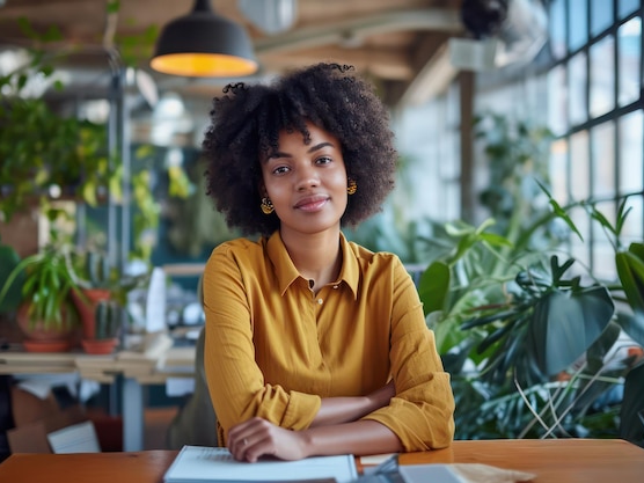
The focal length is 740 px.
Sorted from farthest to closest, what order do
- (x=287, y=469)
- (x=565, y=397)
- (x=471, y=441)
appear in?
(x=565, y=397)
(x=471, y=441)
(x=287, y=469)

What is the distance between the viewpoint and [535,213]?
488cm

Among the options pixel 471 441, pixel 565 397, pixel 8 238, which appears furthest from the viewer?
pixel 8 238

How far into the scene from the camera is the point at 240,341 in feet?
4.97

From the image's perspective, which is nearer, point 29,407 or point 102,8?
point 29,407

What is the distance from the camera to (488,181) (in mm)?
5772

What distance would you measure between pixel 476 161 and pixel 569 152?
4.42 feet

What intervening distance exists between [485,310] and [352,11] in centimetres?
453

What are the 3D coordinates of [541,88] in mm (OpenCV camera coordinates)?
(1510, -1052, 5094)

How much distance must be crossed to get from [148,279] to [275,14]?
2665 millimetres

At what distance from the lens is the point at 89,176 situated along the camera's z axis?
10.2 ft

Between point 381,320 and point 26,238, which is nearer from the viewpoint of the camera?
point 381,320

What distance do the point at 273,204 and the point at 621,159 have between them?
2.53 metres

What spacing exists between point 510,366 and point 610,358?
1.14 feet

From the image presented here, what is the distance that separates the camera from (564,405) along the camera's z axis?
2.24 m

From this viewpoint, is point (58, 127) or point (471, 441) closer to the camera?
point (471, 441)

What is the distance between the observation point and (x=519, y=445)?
56.3 inches

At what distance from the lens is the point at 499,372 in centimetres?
206

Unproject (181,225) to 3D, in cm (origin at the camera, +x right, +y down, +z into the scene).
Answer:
(-175, -20, 917)

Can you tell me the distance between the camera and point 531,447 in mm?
1410

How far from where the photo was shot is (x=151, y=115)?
7.56m

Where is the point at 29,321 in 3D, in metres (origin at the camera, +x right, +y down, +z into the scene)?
(-1.07, 0.29, 2.68)

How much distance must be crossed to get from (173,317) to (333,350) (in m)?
2.60
